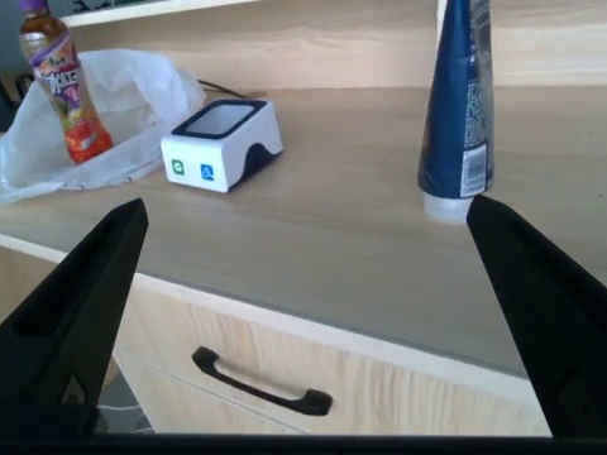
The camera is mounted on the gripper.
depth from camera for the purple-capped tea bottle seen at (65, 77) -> 53.2 centimeters
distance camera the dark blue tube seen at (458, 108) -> 28.3 centimeters
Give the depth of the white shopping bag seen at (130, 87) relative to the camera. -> 67.4 centimeters
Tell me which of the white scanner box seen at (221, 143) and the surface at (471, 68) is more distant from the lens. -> the white scanner box seen at (221, 143)
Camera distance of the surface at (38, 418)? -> 5.8 centimeters
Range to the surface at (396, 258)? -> 33.0 centimeters
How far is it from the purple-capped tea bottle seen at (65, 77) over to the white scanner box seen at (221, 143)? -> 28.2 centimeters
